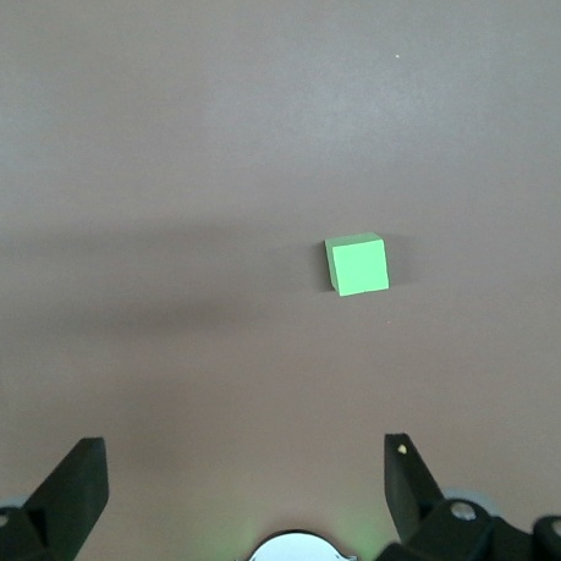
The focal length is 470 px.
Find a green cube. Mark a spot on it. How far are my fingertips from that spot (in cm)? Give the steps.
Where the fingertips would meet: at (246, 441), depth: about 16.4 cm
Green cube: at (357, 264), depth: about 54.6 cm
Ahead = object depth - fingertip depth = 54.6 - 16.4 = 38.2 cm
Right of the fingertips: about 10.2 cm
Down from the fingertips: about -6.5 cm
Total distance = sqrt(ahead^2 + right^2 + down^2) = sqrt(38.2^2 + 10.2^2 + (-6.5)^2) = 40.1 cm
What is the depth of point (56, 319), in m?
0.620
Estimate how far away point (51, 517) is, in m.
0.114
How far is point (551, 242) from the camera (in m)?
0.597
